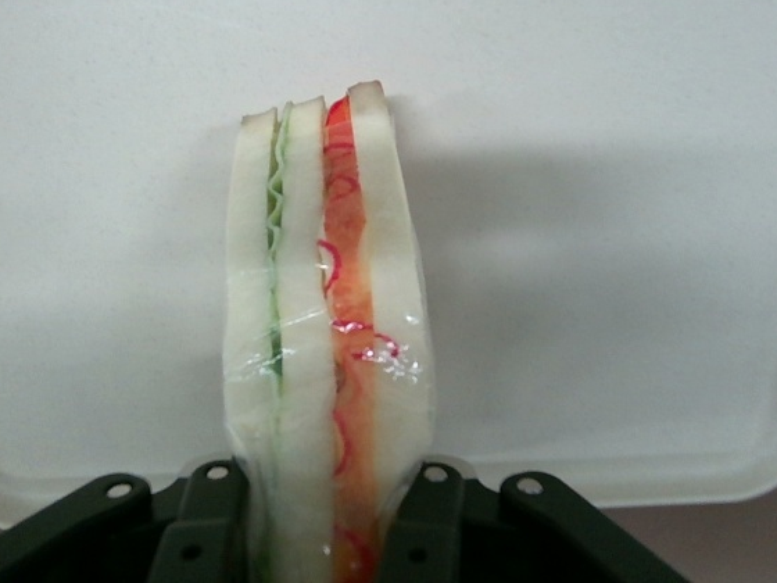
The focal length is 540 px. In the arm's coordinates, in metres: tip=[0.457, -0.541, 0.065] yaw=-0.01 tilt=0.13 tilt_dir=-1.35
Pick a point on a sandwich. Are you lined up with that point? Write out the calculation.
Sandwich: pixel (325, 375)
Where the gripper would land: (341, 346)
Gap right in the image ≈ 0.001 m
Gap up in the image ≈ 0.041 m, after correcting for the viewing angle (in raw pixels, the point is below the landing spot)
Image right, in the arm's axes = (cos(yaw), sin(yaw)) = (cos(-0.01), sin(-0.01)) = (1.000, -0.010)
Image up, in the arm's axes = (-sin(yaw), cos(yaw)) = (0.010, 1.000)
Move = gap right × image right + gap up × image up = 0.001 × (1.000, -0.010) + 0.041 × (0.010, 1.000) = (0.001, 0.041) m
Target = tip + move = (0.457, -0.541) + (0.001, 0.041) = (0.458, -0.500) m
Distance to move = √(0.001² + 0.041²) = 0.041 m
Lined up (within 0.02 m)? 0.041 ≥ 0.02, so no
